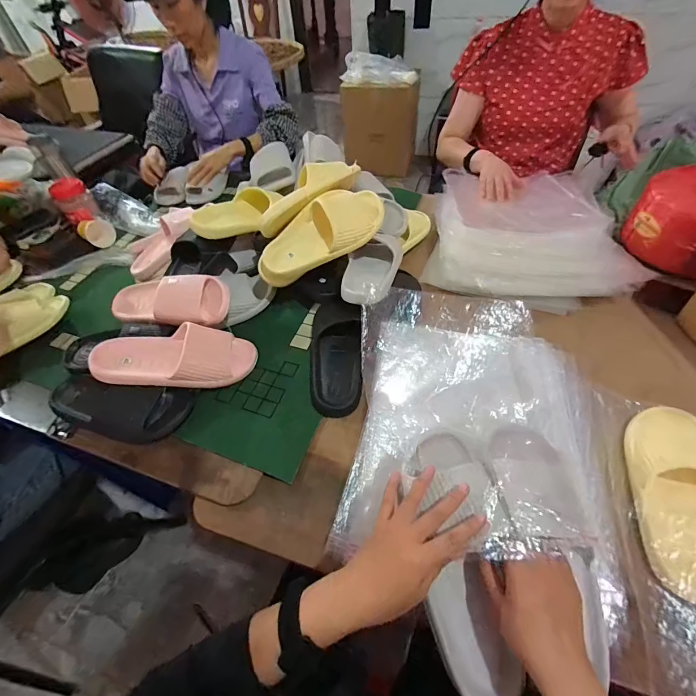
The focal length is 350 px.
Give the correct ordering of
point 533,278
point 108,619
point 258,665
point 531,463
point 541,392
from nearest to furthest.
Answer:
1. point 258,665
2. point 531,463
3. point 541,392
4. point 533,278
5. point 108,619

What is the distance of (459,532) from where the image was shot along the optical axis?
1.119 ft

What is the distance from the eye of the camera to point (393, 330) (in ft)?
1.756

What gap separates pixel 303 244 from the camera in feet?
2.172

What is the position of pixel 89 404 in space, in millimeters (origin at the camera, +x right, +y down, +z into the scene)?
(-448, 98, 599)

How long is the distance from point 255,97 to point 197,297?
2.785 feet

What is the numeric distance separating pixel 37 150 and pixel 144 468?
3.111ft

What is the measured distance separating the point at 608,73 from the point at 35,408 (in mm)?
1467

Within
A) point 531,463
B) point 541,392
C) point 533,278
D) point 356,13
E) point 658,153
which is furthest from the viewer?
point 356,13

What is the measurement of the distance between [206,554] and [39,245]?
97.2cm

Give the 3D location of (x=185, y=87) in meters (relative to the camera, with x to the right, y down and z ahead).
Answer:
(-0.527, -0.848, 1.123)

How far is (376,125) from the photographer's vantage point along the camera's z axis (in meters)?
2.042

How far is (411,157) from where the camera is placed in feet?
7.094

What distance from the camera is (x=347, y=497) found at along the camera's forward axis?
494mm

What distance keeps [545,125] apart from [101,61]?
5.450 feet

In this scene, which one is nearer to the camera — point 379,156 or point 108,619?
point 108,619

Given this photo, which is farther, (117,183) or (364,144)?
(364,144)

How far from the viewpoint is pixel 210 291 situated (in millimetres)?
661

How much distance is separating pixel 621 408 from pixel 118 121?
6.543ft

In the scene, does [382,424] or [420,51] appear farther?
[420,51]

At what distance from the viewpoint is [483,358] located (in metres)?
0.551

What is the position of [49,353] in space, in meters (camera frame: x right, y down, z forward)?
(-0.624, 0.011, 0.721)

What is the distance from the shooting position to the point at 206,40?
103.1 centimetres
